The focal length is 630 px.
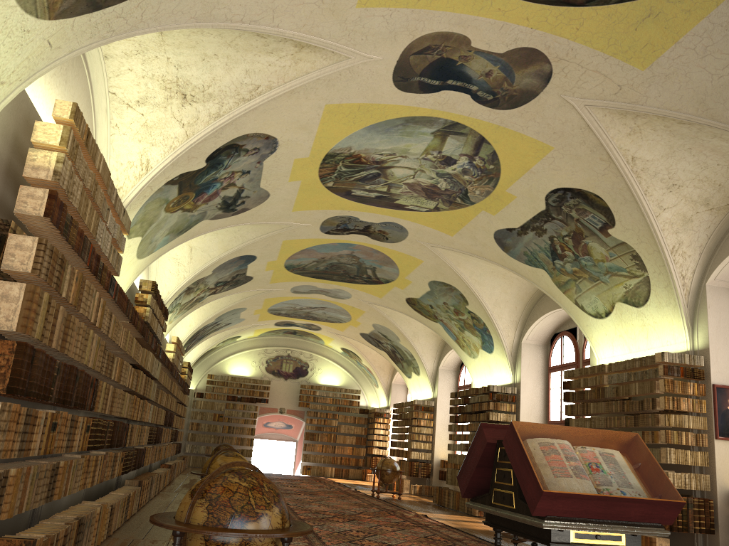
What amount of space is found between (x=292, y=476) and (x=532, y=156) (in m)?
23.4

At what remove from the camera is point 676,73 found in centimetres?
886

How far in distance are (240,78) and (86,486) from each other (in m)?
6.60

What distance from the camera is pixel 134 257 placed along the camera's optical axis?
12514mm

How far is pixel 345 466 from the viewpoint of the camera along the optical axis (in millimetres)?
35017

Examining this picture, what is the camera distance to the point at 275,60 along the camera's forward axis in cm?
928

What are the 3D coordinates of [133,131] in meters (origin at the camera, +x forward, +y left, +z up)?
(9.91, 3.63, 2.42)

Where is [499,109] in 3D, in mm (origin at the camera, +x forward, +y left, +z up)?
(10850, -2319, 3025)

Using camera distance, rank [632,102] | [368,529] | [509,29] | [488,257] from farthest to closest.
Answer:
[488,257], [368,529], [632,102], [509,29]

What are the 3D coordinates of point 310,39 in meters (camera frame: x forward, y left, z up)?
(8.71, 0.74, 3.40)

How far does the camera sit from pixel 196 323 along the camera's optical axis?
82.3ft

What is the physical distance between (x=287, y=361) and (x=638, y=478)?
103 ft

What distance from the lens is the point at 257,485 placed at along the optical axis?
4881mm

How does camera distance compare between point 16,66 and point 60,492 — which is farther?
point 60,492

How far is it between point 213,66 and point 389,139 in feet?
13.3

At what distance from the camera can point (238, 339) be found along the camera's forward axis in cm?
3484

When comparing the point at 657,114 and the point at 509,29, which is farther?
the point at 657,114

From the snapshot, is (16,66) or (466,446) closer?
(16,66)

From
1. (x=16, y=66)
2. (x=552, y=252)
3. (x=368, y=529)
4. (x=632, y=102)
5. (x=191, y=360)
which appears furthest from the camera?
(x=191, y=360)

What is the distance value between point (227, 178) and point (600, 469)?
30.4 feet

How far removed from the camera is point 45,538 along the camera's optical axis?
5.93m

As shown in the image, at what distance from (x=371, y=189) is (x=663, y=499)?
10673mm

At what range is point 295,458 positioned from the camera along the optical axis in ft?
122
